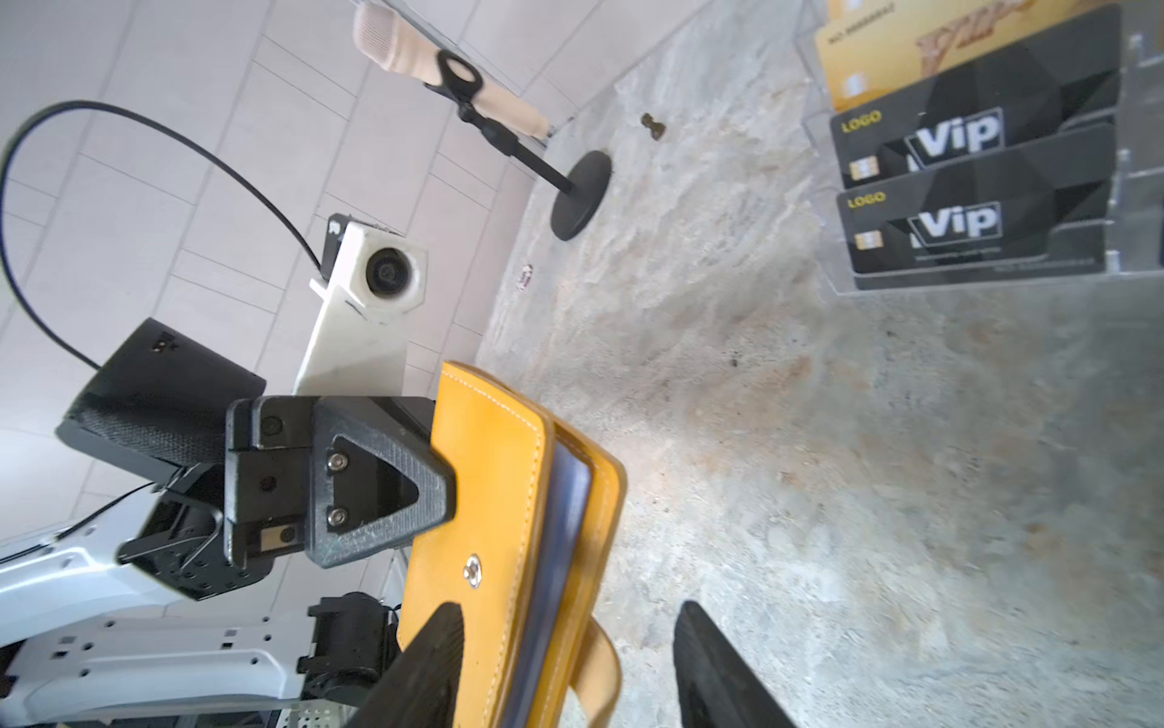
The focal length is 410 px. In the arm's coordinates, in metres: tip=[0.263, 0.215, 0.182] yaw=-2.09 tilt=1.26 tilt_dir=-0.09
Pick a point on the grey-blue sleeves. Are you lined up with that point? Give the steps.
Grey-blue sleeves: pixel (569, 505)
Spot straight below the gripper: (874, 649)
Error right in the image ≈ 0.000 m
Error up in the image ≈ 0.024 m
Image right, in the arm's axes = (cos(yaw), sin(yaw)) = (cos(-2.09), sin(-2.09)) = (-0.496, -0.868)
Image up, in the arm's axes = (-sin(yaw), cos(yaw)) = (0.868, -0.496)
Move = error right * image right + error up * image up = 0.000 * (-0.496, -0.868) + 0.024 * (0.868, -0.496) = (0.021, -0.012) m
Target = tip + move = (0.263, 0.215) + (0.021, -0.012) = (0.284, 0.203) m
Distance to move = sqrt(0.021^2 + (-0.012)^2) = 0.024 m
Lined up (within 0.02 m)? 0.024 >= 0.02, so no
